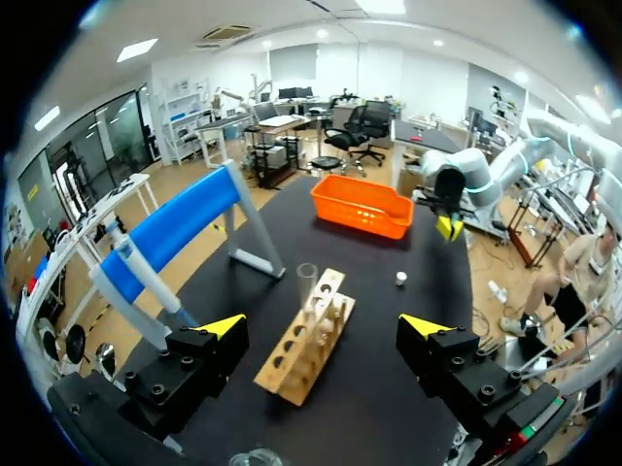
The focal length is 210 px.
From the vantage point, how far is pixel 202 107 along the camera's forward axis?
332.8cm

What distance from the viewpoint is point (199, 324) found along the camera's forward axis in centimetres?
36.8

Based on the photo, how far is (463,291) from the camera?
43.2 cm

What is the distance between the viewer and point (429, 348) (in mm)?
67

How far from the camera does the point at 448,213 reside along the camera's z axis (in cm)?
37.3

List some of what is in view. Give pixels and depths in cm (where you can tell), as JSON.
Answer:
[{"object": "rack", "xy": [292, 365], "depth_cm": 25.4}, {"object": "tube", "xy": [308, 283], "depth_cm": 23.0}, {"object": "stand", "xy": [194, 218], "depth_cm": 26.8}, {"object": "pipette", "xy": [126, 253]}, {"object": "bin", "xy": [362, 206], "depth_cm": 53.1}, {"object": "stopper", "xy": [400, 280], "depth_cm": 44.2}]

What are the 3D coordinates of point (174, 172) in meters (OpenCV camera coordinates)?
(-2.798, -1.351, 3.030)

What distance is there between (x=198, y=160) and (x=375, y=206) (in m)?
4.02

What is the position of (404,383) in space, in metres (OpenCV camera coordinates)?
(0.152, 0.258, 0.291)

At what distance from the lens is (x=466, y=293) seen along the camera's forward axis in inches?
16.86

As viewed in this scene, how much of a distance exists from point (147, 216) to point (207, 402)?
285.1 centimetres

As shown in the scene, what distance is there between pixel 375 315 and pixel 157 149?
19.796ft

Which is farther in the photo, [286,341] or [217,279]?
[217,279]

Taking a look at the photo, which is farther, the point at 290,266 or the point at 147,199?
the point at 147,199

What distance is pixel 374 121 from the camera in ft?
8.99

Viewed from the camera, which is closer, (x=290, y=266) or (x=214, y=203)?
(x=214, y=203)

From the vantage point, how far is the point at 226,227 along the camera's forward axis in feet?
1.43

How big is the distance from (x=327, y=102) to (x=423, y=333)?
527.3cm
